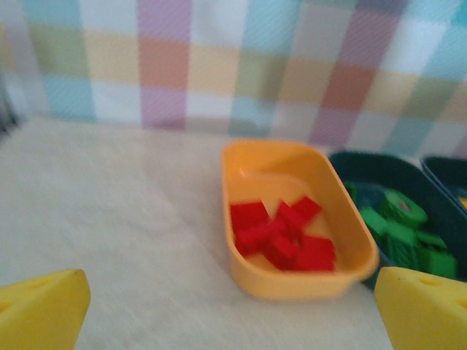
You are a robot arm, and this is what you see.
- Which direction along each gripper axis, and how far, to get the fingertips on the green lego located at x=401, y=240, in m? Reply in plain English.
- The TCP reaches the green lego located at x=401, y=240 after a tool-frame translation of 0.24 m to the right, 0.18 m down and 0.24 m forward.
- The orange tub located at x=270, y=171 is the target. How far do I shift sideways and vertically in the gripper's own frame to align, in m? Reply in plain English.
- In the gripper's frame, pointing the fingers straight at the orange tub located at x=270, y=171 calls for a shift of 0.07 m to the right and 0.13 m down.
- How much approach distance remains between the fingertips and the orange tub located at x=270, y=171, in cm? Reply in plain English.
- To be level with the orange tub located at x=270, y=171, the gripper must still advance 37 cm.
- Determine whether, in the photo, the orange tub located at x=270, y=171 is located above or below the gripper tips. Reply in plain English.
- In the photo, the orange tub located at x=270, y=171 is above the gripper tips.
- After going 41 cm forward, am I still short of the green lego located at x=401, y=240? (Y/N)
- N.
